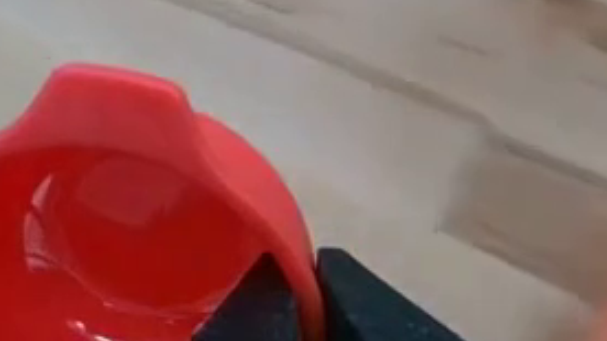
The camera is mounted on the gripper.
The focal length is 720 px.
the point at (212, 185)/the point at (427, 298) closer to camera = point at (212, 185)
distance from the point at (542, 128) to the point at (1, 302) (cm) = 17
distance camera to the point at (1, 302) (cm) = 12
the point at (484, 181) → the point at (548, 9) length (cm) = 6
